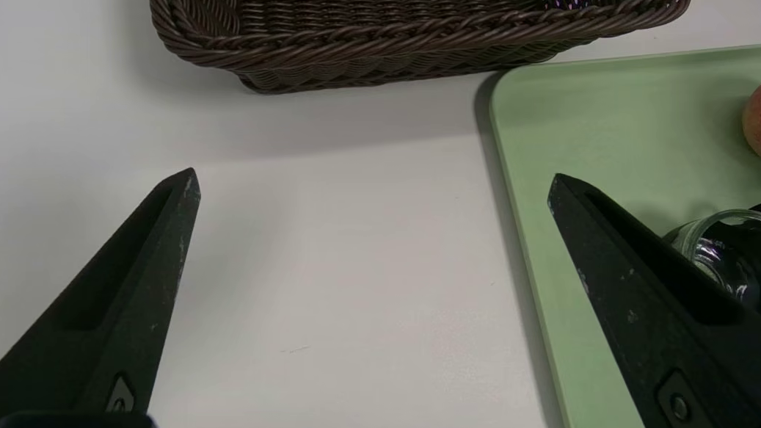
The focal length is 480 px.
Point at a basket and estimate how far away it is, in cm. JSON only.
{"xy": [309, 11], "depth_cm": 35.3}
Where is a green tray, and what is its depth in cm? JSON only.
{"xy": [625, 122], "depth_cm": 33.9}
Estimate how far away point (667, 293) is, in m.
0.081
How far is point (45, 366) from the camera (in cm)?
6.8
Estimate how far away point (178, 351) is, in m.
0.284
